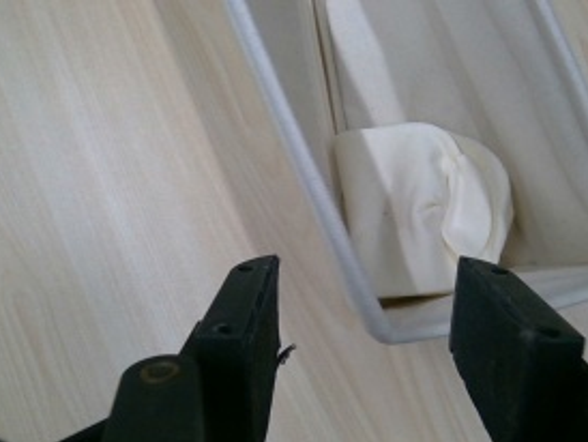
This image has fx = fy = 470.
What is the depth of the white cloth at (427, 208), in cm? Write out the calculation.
Real size ≈ 8.2 cm
Edges: (416, 122), (438, 292)
Size in the image = √((438 - 416)² + (292 - 122)²) = 171 px
Distance = focal length × real size / size in the image = 470 × 8.2 / 171 = 22.5 cm
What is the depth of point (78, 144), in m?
0.265
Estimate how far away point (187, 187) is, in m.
0.263
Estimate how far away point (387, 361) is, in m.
0.258
